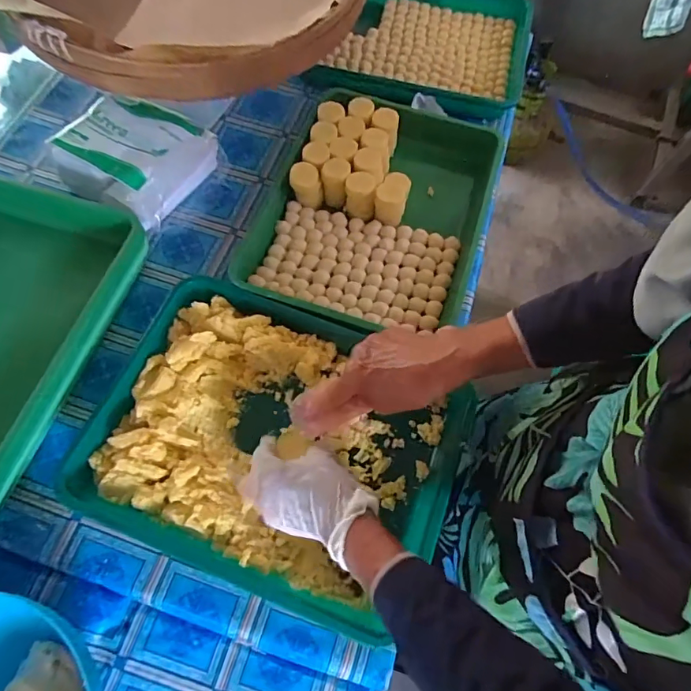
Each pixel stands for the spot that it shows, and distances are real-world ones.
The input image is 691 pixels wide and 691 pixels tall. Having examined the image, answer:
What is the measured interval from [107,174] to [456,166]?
48.2 cm

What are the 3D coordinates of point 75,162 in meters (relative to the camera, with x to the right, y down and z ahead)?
(-0.334, -0.226, 0.571)

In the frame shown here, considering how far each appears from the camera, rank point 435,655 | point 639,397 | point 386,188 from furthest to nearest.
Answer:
point 386,188 → point 435,655 → point 639,397

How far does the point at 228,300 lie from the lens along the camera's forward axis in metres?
0.532

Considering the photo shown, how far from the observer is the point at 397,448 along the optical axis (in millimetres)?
505

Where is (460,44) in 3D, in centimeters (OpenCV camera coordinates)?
(18.7, -49.1, 75.4)

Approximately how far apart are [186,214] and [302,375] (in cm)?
28.0

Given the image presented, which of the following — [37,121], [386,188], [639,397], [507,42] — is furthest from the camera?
[507,42]

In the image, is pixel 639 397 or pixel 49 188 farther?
pixel 49 188

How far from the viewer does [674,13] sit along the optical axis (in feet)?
3.460

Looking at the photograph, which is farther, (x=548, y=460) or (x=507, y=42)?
(x=507, y=42)

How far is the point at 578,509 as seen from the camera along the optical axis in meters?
0.327

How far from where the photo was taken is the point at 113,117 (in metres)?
0.599

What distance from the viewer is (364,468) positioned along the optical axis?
1.598 feet

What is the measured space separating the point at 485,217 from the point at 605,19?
4.090 feet

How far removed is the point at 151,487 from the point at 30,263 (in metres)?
0.303

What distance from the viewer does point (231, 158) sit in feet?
2.155

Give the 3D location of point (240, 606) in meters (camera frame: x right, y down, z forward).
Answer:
(-0.100, 0.250, 0.444)

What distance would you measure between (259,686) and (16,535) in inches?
10.92

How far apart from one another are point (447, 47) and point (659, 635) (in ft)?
2.705

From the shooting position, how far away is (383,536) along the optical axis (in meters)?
0.358

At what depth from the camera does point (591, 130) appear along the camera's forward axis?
1588 millimetres
